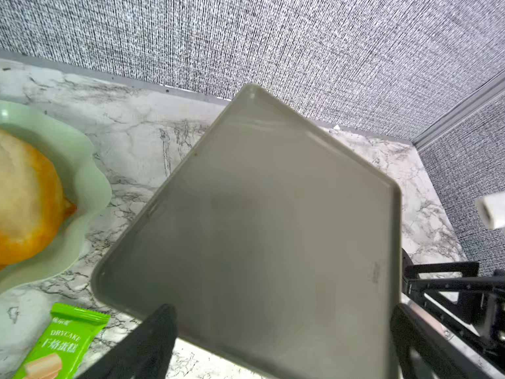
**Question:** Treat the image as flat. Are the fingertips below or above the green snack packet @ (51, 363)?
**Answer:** above

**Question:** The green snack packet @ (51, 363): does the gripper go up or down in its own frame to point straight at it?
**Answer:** down

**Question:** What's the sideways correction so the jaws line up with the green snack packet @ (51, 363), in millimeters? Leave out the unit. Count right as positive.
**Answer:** -222

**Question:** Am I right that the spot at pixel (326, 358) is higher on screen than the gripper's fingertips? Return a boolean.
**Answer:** false

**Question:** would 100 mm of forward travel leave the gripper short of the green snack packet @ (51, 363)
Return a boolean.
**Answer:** false

